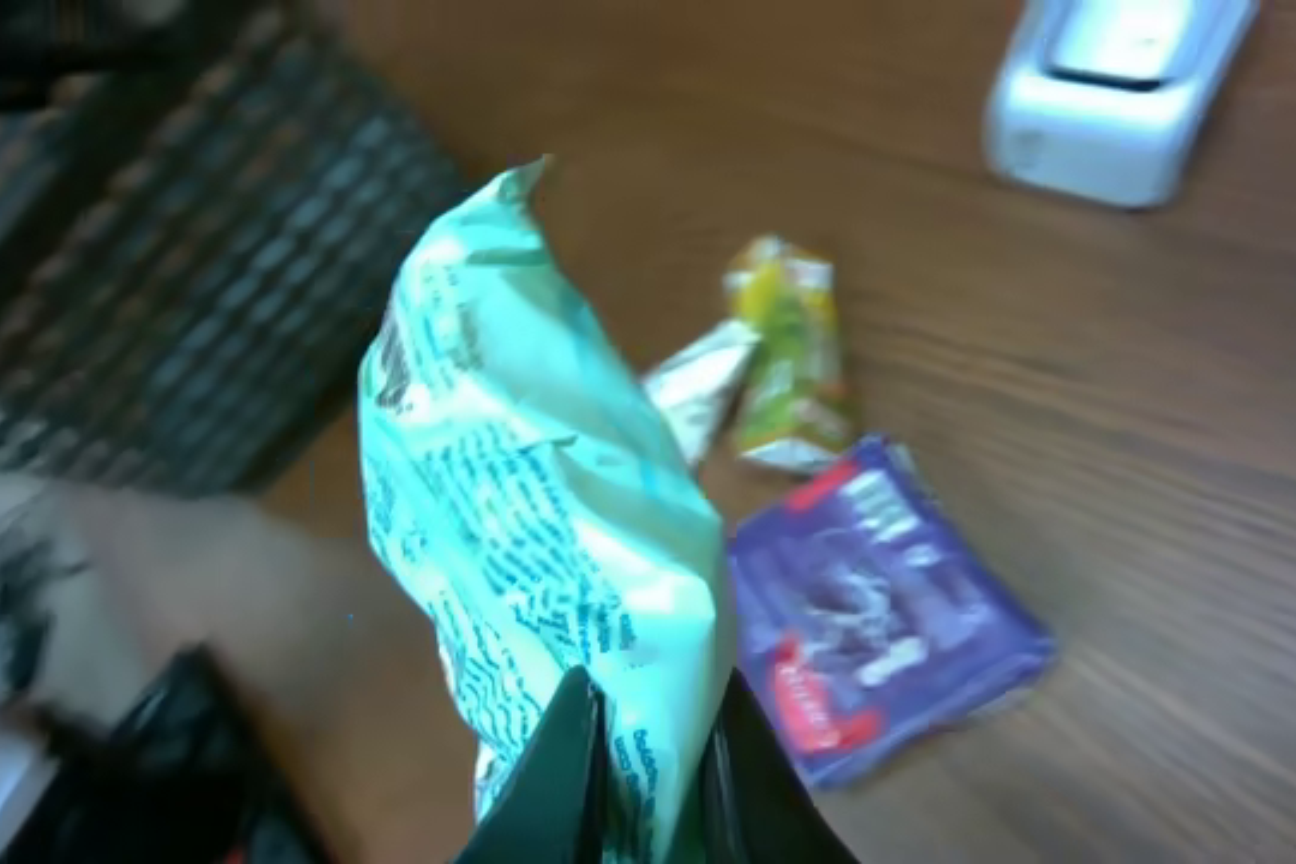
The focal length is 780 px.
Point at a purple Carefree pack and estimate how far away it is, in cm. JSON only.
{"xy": [891, 639], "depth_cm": 34.0}
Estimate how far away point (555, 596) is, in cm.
8.9
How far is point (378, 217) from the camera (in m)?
0.540
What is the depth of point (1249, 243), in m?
0.384
